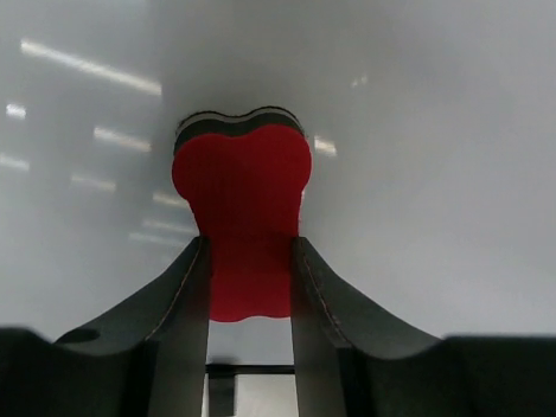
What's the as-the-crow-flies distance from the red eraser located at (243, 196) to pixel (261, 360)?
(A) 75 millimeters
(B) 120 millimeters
(B)
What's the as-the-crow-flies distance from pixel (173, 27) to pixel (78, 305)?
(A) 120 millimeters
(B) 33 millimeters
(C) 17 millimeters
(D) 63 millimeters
(A)
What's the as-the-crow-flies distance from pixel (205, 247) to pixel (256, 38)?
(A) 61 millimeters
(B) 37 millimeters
(A)
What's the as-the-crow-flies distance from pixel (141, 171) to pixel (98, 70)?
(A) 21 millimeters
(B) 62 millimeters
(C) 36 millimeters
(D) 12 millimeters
(C)
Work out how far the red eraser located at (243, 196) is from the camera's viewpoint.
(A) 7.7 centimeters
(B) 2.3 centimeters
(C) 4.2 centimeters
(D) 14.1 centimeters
(D)
